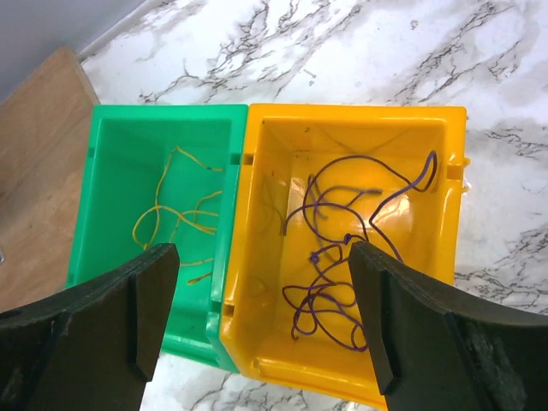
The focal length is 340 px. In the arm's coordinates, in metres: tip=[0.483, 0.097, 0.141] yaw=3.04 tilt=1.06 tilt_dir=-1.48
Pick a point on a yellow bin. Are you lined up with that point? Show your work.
Yellow bin: at (292, 140)
Where the gripper would land if lowered vertically: (316, 255)
Offset right in the image: about -0.006 m
Offset up in the image: about 0.079 m
Image right, in the arm's axes = (cos(yaw), sin(yaw)) = (cos(3.04), sin(3.04)) = (-0.995, 0.101)
Image up, in the arm's axes = (-sin(yaw), cos(yaw)) = (-0.101, -0.995)
Move = offset right * image right + offset up * image up = -0.006 * (-0.995, 0.101) + 0.079 * (-0.101, -0.995) = (-0.002, -0.079) m
Target = tip + move = (0.483, 0.097) + (-0.002, -0.079) = (0.481, 0.018) m
Length of the move = sqrt((-0.002)^2 + (-0.079)^2) = 0.079 m
Lined up (within 0.02 m)? 0.079 >= 0.02, so no
